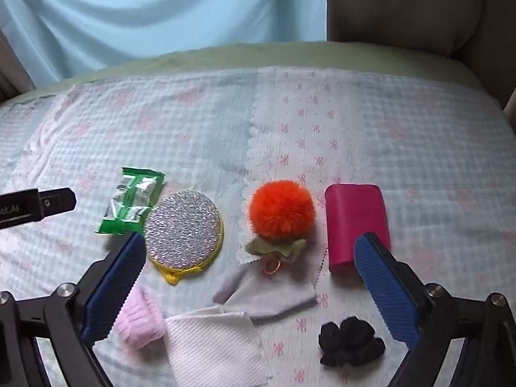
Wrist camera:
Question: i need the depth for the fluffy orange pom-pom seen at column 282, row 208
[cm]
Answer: 26.2 cm

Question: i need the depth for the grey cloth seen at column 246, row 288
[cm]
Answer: 26.4 cm

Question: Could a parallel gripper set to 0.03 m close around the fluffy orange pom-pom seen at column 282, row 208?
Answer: nope

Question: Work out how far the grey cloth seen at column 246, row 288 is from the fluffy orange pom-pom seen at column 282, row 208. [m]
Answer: 0.099 m

